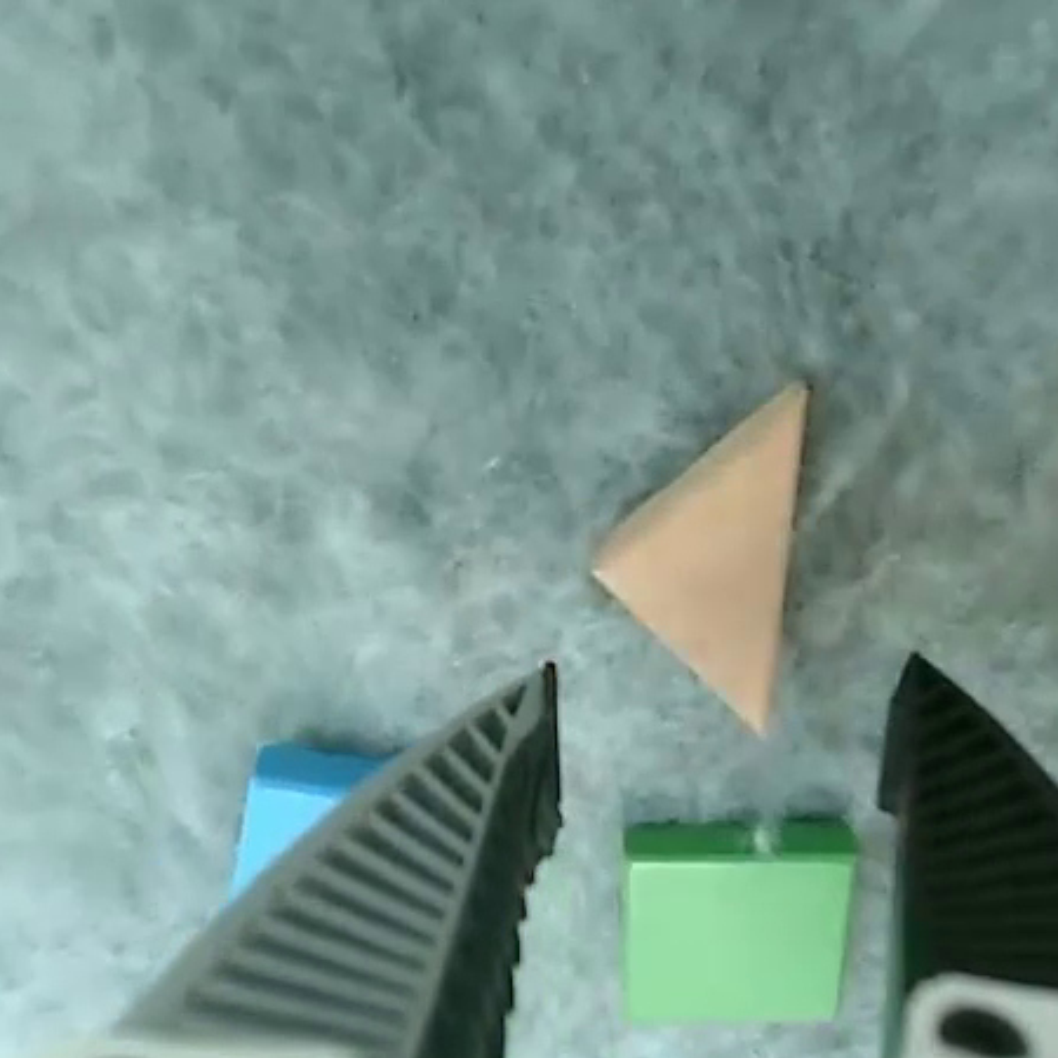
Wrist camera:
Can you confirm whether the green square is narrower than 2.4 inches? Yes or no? Yes
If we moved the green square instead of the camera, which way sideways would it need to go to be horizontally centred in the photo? Left
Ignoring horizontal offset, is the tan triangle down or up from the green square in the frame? Up
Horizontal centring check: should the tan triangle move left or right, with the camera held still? Left
